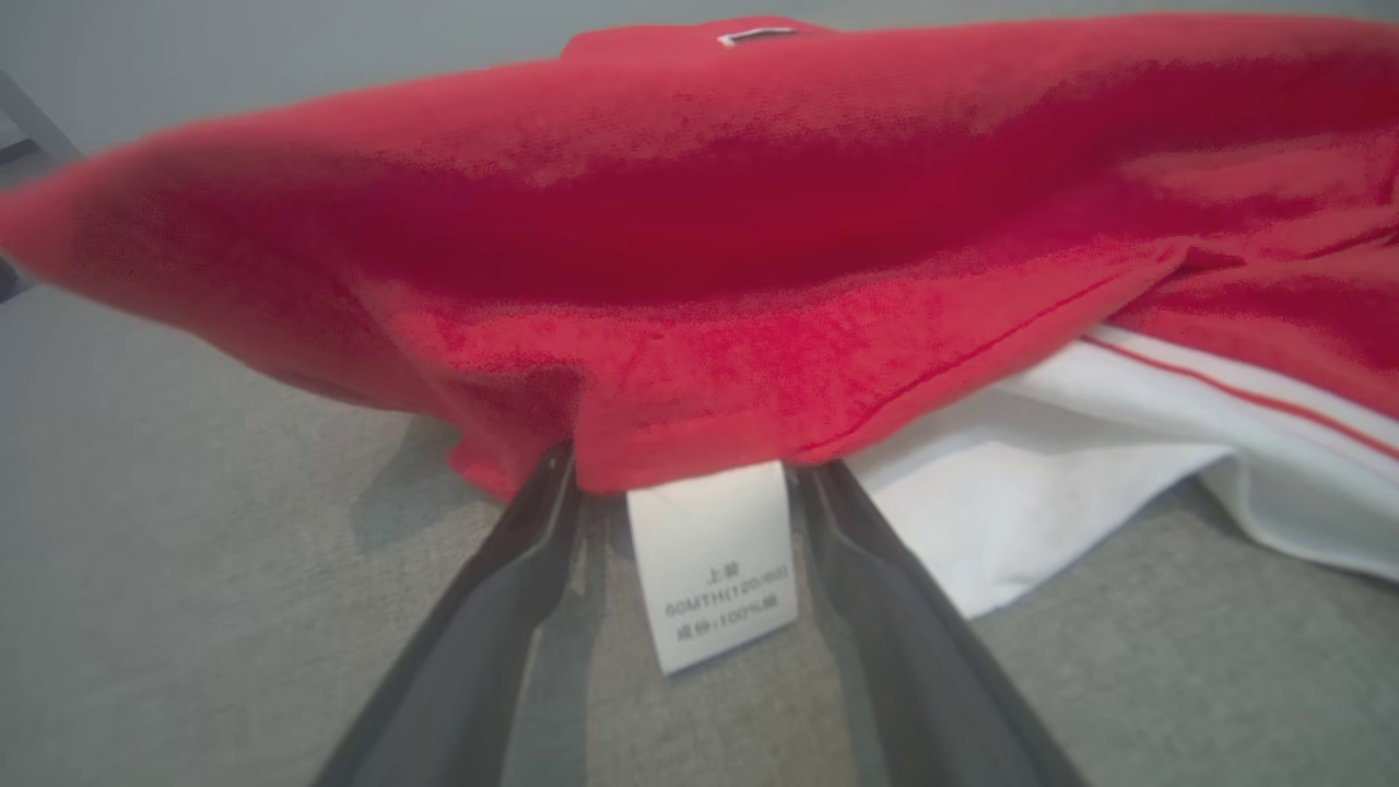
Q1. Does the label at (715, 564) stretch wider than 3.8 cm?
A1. No

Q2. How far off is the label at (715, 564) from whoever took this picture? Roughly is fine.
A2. 9 cm

